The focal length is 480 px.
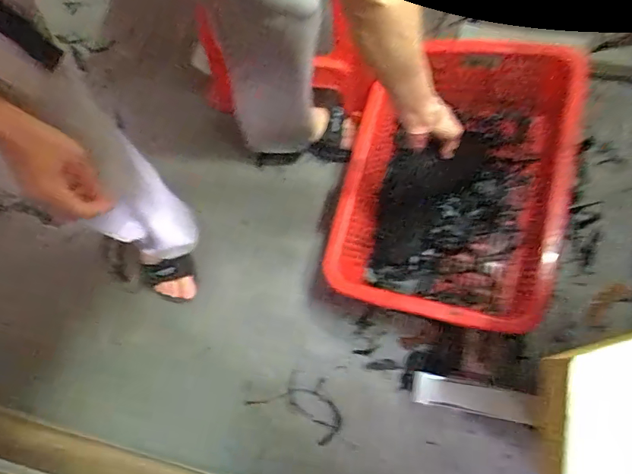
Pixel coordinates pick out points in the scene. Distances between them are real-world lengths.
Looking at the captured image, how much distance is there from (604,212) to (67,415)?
1151 millimetres

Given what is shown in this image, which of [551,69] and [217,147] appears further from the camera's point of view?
[217,147]

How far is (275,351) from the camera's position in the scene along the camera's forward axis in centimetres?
96.1

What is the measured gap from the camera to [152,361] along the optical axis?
978 millimetres

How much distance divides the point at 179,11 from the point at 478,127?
0.77 m

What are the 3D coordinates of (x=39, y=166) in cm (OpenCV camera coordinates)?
(-26.9, -6.8, 46.7)

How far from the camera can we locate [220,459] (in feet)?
2.95

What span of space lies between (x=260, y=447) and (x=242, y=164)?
0.58m

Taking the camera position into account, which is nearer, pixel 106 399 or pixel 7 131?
pixel 7 131

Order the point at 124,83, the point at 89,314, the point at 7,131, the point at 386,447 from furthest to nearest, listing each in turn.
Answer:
the point at 124,83 → the point at 89,314 → the point at 386,447 → the point at 7,131

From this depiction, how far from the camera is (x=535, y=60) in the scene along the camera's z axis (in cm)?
94.3

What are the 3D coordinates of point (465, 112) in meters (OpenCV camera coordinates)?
(0.316, -0.263, 1.017)

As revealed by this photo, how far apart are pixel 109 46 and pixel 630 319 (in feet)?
4.12

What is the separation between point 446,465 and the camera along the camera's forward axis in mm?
929

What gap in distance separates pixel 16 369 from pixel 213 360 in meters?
0.39

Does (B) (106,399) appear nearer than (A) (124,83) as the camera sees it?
Yes

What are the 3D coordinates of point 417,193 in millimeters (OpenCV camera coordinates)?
(206, -89, 975)

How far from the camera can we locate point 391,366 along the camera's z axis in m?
0.93

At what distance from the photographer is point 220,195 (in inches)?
41.81

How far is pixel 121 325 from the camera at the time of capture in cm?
99.2

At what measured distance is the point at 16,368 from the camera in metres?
0.96

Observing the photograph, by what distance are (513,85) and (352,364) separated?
0.65 meters

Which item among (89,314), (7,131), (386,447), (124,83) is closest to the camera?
(7,131)
